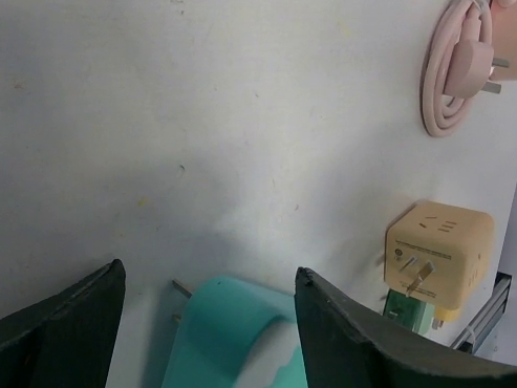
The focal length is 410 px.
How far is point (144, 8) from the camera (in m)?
0.135
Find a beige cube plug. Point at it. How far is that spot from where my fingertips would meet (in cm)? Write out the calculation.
Where the fingertips would meet: at (208, 275), depth ≈ 14.9 cm
Beige cube plug: at (439, 244), depth ≈ 27.7 cm
Forward = object depth - fingertip depth = 27.7 - 14.9 = 12.8 cm
Right of the fingertips ≈ 15.2 cm
Down from the fingertips ≈ -0.5 cm
Straight-line distance = √(forward² + right² + down²) = √(12.8² + 15.2² + (-0.5)²) = 19.9 cm
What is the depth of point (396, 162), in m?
0.289
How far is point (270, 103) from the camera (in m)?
0.187
